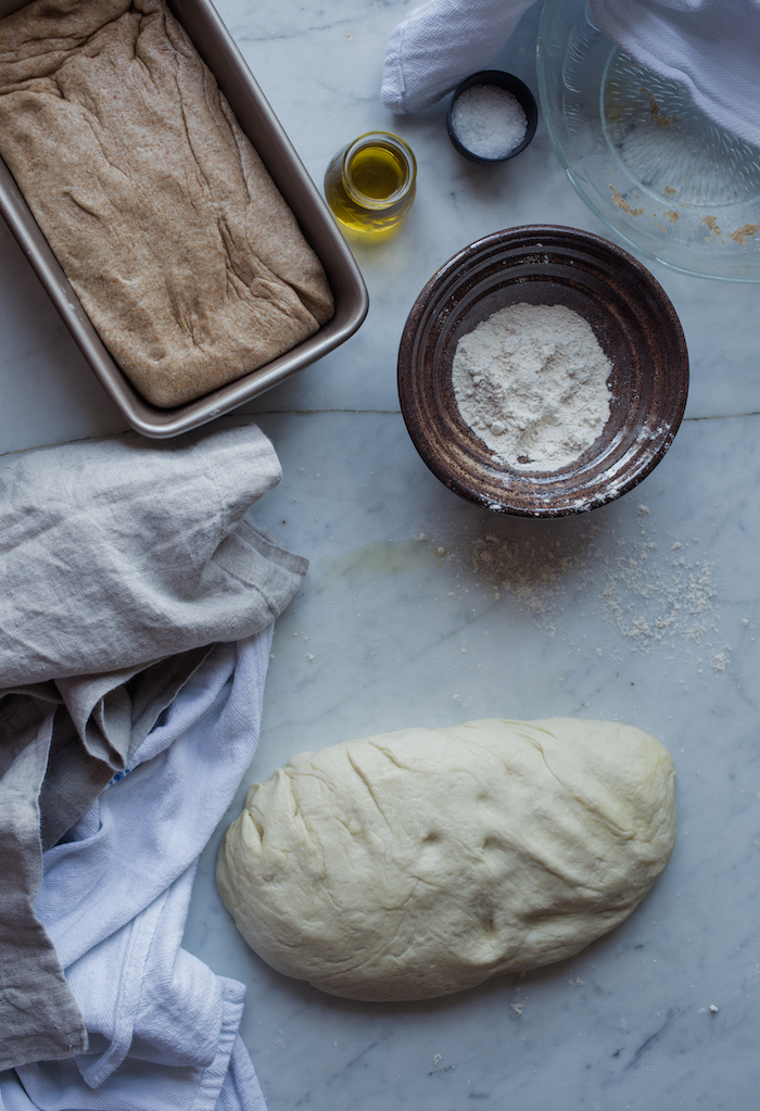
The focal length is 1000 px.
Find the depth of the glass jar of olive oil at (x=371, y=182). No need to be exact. Looks like 0.52 m.
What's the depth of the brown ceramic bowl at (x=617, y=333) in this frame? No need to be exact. It's roughly 0.52 m from the lens.
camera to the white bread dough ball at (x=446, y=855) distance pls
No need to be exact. It's roughly 0.49 m from the lens.
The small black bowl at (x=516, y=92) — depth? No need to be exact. Depth: 0.52 m.
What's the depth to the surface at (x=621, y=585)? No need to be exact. About 0.54 m.
